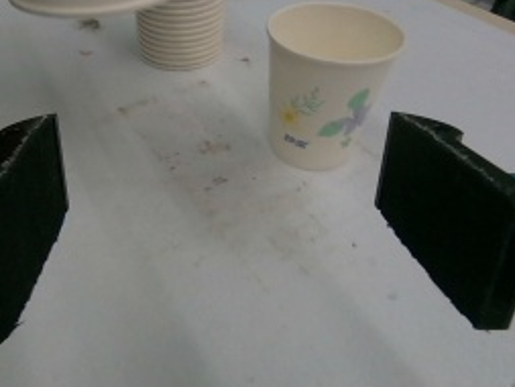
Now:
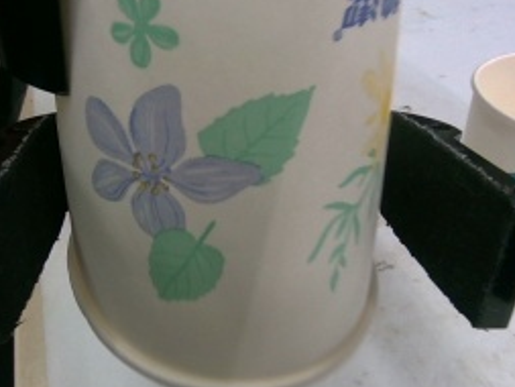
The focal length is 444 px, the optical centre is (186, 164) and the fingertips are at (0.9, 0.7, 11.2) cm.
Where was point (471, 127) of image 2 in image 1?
[271, 65]
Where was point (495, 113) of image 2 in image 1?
[279, 47]
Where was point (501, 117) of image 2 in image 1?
[283, 49]
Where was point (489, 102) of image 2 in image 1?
[275, 39]
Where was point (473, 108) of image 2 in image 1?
[269, 48]
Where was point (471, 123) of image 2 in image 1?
[271, 61]
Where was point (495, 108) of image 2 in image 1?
[279, 43]
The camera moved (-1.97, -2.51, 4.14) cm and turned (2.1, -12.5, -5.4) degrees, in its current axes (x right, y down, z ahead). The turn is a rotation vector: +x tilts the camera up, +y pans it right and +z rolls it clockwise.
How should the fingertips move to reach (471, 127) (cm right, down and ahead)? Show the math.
In image 1: (271, 65)
Lens distortion: small
Corrected for the turn = (271, 65) rotated by (-2.1, 12.5, 5.4) degrees = (385, 89)
Disparity in x = 385 - 471 = -86 px
Pixels from centre = 385 - 186 = 199 px
Depth = (focal length · move right - pixels from centre · move ahead) / disparity = (444 · (-1.97) - 199 · 4.14) / (-86) = (-874.68 - 823.86) / (-86) = -1698.54 / (-86) = 19.8 cm
Right of the camera = (x - centre x) · depth / focal length = (471 - 186) · 19.8 / 444 = 12.7 cm
Down from the camera = (y - centre y) · depth / focal length = (127 - 164) · 19.8 / 444 = -1.7 cm
Offset = (right, down, depth) - fingertips = (12.7, -1.7, 19.8) - (0.9, 0.7, 11.2) = (11.8, -2.4, 8.6) cm
Would closing now pinch that exact spot? no
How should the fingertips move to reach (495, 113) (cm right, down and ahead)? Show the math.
In image 1: (279, 47)
Lens distortion: small
Corrected for the turn = (279, 47) rotated by (-2.1, 12.5, 5.4) degrees = (396, 71)
Disparity in x = 396 - 495 = -99 px
Pixels from centre = 396 - 186 = 210 px
Depth = (focal length · move right - pixels from centre · move ahead) / disparity = (444 · (-1.97) - 210 · 4.14) / (-99) = (-874.68 - 869.4) / (-99) = -1744.08 / (-99) = 17.6 cm
Right of the camera ≈ 12.4 cm
Down from the camera ≈ -2.1 cm
Offset = (right, down, depth) - fingertips = (12.4, -2.1, 17.6) - (0.9, 0.7, 11.2) = (11.5, -2.8, 6.4) cm
Would closing now pinch that exact spot? no
